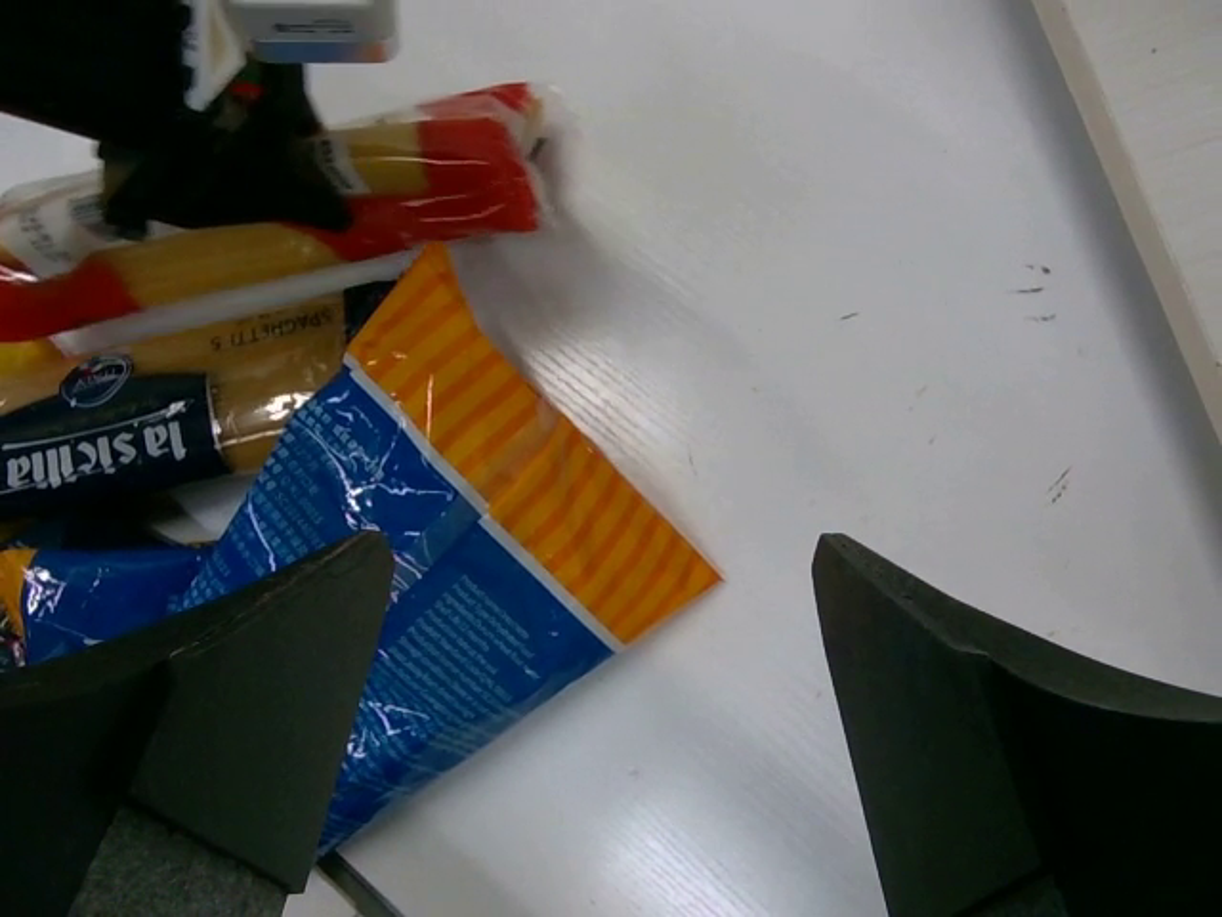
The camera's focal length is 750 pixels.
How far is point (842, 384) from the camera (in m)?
0.336
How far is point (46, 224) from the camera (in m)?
0.301
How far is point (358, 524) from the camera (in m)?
0.276
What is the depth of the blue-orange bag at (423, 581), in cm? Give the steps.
Real size: about 14.8 cm
Opposite edges: (299, 412), (522, 715)
Apparent size = sqrt((522 - 299)^2 + (715 - 412)^2) = 376 px
Depth = focal length * real size / apparent size = 750 * 14.8 / 376 = 29.5 cm
